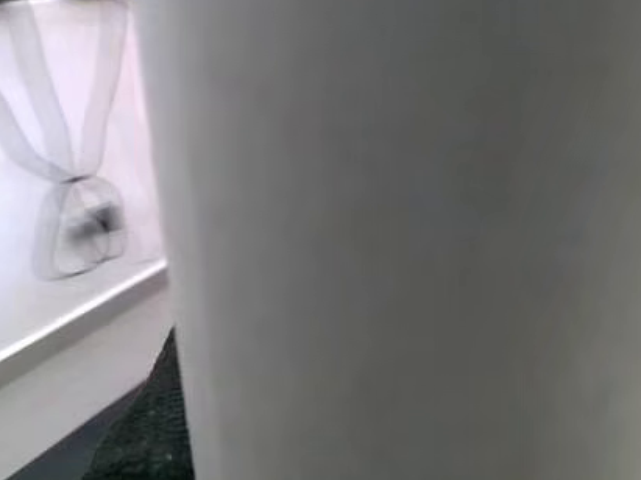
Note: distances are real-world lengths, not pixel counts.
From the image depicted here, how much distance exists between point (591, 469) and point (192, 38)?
4.8 centimetres

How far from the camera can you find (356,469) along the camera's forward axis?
0.179 ft

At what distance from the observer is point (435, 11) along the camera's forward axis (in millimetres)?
40

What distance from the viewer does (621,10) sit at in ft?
0.130

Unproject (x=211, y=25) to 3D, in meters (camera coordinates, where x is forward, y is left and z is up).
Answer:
(0.046, 0.008, 0.016)

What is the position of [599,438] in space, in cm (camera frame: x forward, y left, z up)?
(5.2, -2.3, -1.6)

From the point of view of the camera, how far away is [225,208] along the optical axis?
0.050 meters

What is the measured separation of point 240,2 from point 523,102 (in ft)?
0.067

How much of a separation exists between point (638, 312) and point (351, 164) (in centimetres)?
2.4

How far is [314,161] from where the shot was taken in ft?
0.150

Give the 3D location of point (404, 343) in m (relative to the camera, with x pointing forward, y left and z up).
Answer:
(0.049, -0.006, -0.008)

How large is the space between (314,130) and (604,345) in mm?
27

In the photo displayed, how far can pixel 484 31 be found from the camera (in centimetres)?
4.0

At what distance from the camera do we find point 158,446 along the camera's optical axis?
65 millimetres

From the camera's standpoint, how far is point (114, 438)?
6.7 cm

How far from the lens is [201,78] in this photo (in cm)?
4.8
